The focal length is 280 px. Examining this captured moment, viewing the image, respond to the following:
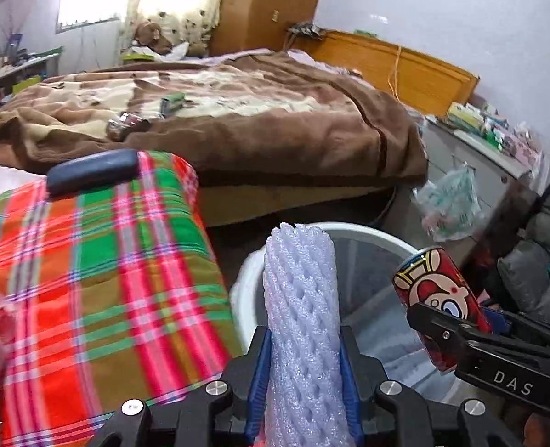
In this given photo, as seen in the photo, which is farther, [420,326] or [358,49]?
[358,49]

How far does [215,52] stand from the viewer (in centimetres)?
217.1

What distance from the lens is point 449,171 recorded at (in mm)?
838

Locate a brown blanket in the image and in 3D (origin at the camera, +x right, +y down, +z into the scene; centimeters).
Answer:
(239,122), at (-9.1, -25.3, 67.2)

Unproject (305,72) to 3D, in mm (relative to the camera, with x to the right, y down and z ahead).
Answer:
(137, -788, 1317)

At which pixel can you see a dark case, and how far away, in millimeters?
(92,170), 322 millimeters

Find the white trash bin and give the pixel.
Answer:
(249, 279)

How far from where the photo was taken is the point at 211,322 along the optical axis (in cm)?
20.5

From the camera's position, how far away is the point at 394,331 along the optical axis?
32.2 centimetres

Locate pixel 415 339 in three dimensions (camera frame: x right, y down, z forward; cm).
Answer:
(16.8, 13.7, 28.9)

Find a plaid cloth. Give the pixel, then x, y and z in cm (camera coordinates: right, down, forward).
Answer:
(102, 283), at (-15.6, 4.7, 21.5)

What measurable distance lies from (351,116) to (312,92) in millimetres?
280

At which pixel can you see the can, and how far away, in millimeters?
[437,297], 158 millimeters

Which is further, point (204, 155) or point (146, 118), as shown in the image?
point (146, 118)

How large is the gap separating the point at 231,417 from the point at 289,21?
7.647 feet

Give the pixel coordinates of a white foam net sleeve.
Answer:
(304, 353)

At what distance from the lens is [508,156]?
772 mm

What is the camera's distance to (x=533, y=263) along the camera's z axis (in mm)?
452

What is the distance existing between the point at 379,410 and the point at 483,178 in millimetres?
953

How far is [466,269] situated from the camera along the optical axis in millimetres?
903

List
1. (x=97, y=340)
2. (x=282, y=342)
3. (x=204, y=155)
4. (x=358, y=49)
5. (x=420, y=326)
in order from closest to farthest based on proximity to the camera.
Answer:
(x=282, y=342)
(x=420, y=326)
(x=97, y=340)
(x=204, y=155)
(x=358, y=49)

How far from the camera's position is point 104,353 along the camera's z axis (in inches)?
6.60

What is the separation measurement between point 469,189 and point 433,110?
1.844 ft
